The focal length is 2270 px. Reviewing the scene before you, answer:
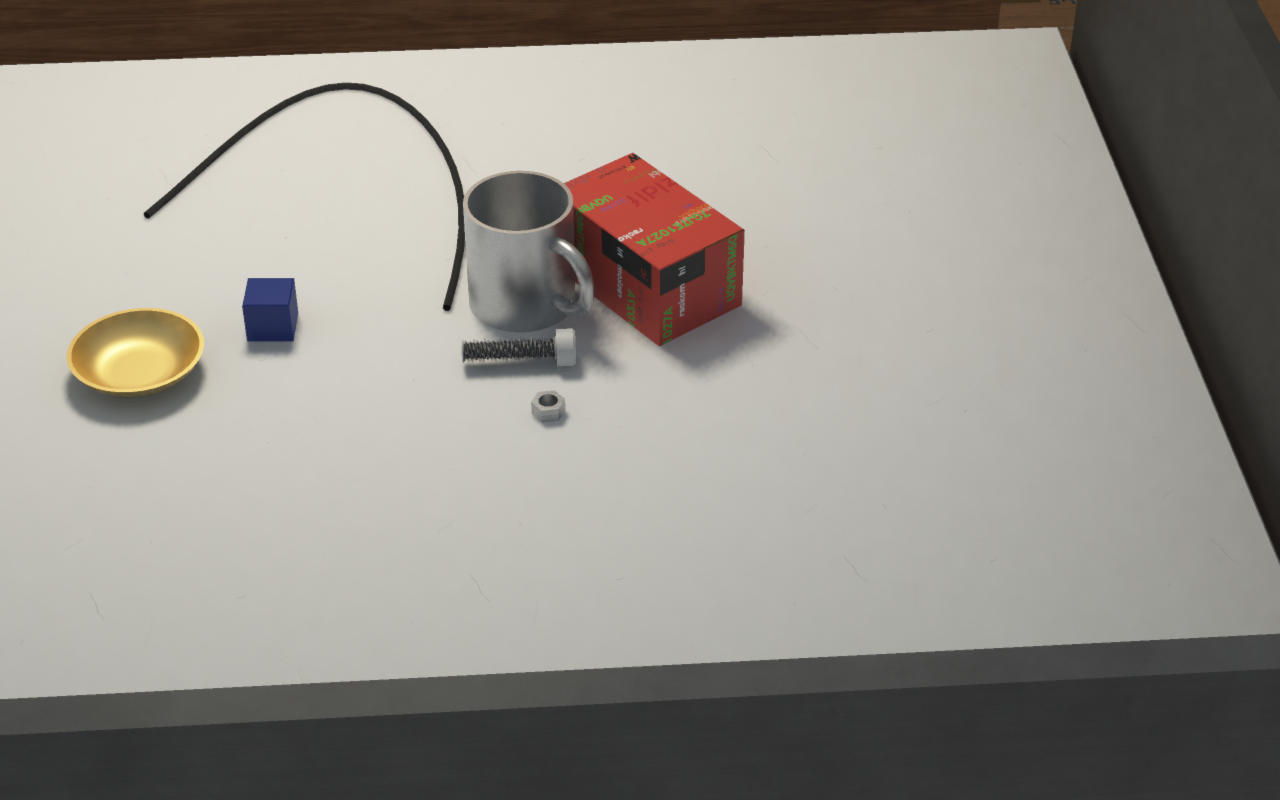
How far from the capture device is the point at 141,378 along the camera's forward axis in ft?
4.910

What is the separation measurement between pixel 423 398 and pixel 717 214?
0.236 metres

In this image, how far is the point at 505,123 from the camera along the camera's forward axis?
5.714 ft

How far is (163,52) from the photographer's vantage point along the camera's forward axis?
2.079 meters

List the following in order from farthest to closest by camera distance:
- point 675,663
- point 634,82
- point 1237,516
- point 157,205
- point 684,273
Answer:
point 634,82
point 157,205
point 684,273
point 1237,516
point 675,663

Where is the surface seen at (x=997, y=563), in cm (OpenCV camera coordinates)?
(21.6, 9.9, 136.8)

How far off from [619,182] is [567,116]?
0.661 feet

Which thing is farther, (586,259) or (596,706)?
(586,259)

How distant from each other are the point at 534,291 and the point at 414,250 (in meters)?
0.133

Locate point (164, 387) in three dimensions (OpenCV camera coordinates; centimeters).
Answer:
(-30.8, -0.8, 147.0)

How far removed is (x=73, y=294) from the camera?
157.4 cm

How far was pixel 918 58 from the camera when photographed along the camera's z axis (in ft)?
5.956

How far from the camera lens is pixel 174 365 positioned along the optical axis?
1507 mm

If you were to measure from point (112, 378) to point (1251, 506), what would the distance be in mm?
737

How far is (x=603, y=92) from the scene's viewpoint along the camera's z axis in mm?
1776

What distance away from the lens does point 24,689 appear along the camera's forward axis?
1.288 metres
